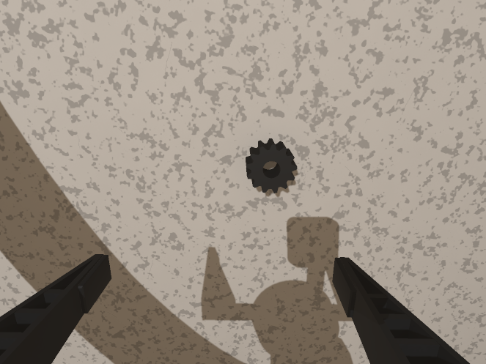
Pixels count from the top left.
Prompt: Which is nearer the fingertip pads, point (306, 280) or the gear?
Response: the gear

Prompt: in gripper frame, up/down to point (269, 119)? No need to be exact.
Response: up 4 centimetres

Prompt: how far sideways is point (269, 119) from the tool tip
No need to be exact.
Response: right 3 centimetres

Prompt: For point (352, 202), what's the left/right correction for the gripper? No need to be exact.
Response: right 10 centimetres

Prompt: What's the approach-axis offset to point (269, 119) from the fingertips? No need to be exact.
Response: 15 centimetres

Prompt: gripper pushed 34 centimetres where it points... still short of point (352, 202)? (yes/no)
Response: no

